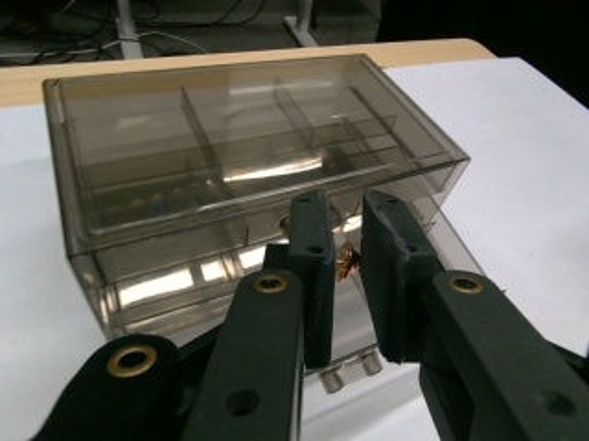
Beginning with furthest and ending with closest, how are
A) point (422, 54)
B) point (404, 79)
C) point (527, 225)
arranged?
point (422, 54)
point (404, 79)
point (527, 225)

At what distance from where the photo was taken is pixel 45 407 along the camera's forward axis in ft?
0.743

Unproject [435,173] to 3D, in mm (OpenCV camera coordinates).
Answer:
(90, -30, 252)

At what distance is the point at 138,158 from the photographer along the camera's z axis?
0.815 feet

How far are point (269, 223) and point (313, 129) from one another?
10.8 centimetres

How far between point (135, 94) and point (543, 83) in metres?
0.568

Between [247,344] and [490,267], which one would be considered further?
[490,267]

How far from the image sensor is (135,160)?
0.811 ft

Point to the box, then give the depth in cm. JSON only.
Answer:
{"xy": [230, 138], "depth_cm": 27.6}

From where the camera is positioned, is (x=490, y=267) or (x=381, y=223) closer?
(x=381, y=223)

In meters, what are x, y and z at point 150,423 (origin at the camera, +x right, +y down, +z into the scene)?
(-0.019, 0.027, 0.054)

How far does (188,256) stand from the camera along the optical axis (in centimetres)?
21.1

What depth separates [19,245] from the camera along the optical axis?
0.938 feet

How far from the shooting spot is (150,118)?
268 millimetres

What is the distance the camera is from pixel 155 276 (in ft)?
0.694

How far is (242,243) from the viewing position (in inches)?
8.74

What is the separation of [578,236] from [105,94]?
428mm
